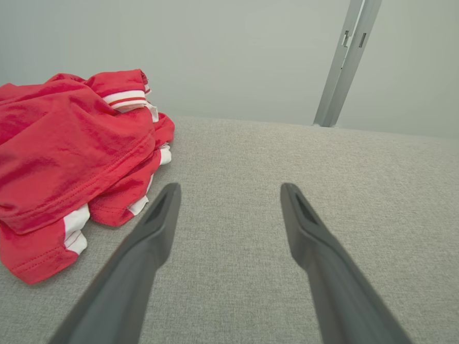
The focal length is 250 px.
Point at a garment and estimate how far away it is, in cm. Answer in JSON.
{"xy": [55, 159], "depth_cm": 21.2}
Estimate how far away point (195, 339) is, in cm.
18.0
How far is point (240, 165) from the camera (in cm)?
33.8
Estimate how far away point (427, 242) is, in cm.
25.3
